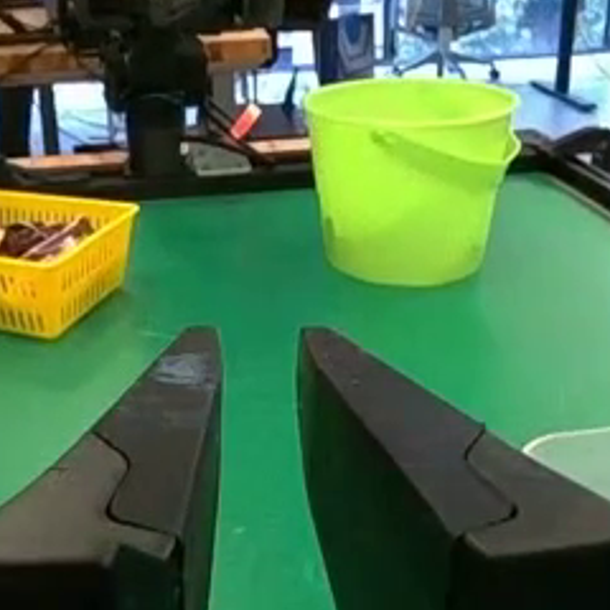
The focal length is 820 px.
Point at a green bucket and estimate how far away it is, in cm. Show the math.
Location: (418, 146)
Edge pixels: (316, 183), (501, 183)
Apparent span = 501 - 316 = 185 px
Physical span ≈ 12.2 cm
Depth = focal length × physical span / apparent span = 820 × 12.2 / 185 = 54.1 cm
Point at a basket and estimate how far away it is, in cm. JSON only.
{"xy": [29, 298], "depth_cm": 49.5}
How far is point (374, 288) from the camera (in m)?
0.53
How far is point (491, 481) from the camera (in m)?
0.07
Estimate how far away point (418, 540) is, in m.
0.07
